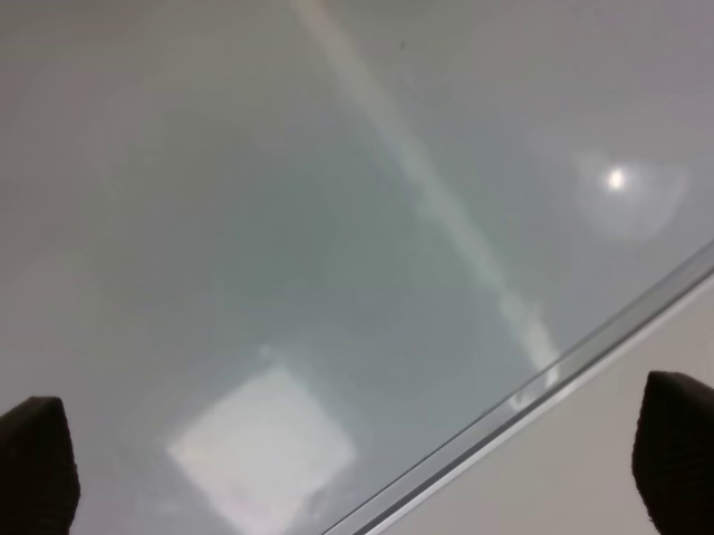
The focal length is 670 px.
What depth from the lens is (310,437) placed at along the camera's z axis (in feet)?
0.672

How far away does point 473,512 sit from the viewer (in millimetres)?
215

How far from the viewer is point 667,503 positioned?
0.113m

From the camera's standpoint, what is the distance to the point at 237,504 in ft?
0.674

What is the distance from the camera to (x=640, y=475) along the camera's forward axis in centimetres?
12.2

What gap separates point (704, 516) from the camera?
103mm

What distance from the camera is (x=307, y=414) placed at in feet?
0.671

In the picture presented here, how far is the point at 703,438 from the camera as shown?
102mm

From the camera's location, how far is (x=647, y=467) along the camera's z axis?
11.9 centimetres
